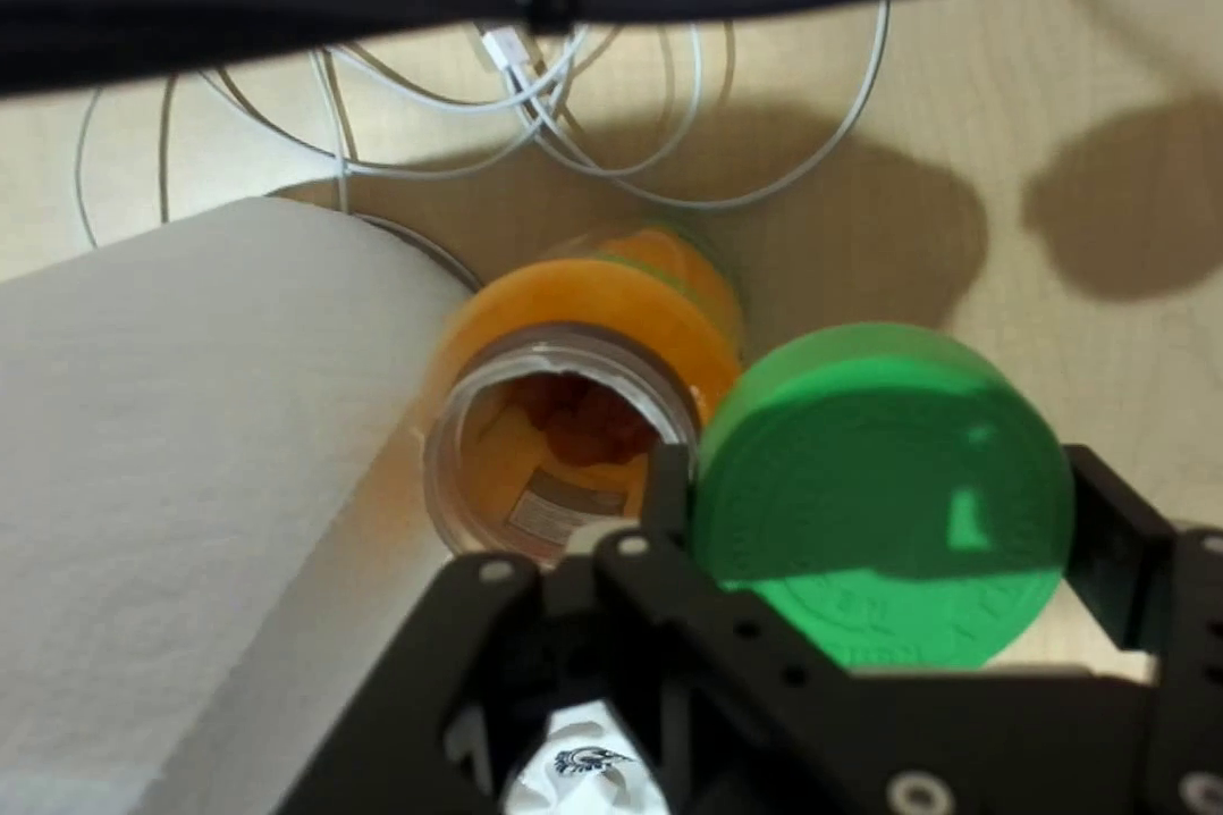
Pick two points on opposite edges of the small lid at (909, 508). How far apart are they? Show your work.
Actual size ~ 7.0 cm
Edges: (732, 392), (1048, 600)
Apparent size = sqrt((1048 - 732)**2 + (600 - 392)**2) = 378 px
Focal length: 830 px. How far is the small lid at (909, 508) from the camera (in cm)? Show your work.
Depth = focal length * actual size / apparent size = 830 * 7.0 / 378 = 15.4 cm
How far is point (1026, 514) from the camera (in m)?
0.148
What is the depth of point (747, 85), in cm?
33.3
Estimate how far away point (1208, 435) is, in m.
0.376
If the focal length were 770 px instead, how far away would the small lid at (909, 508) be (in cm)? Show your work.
Depth = focal length * actual size / apparent size = 770 * 7.0 / 378 = 14.3 cm
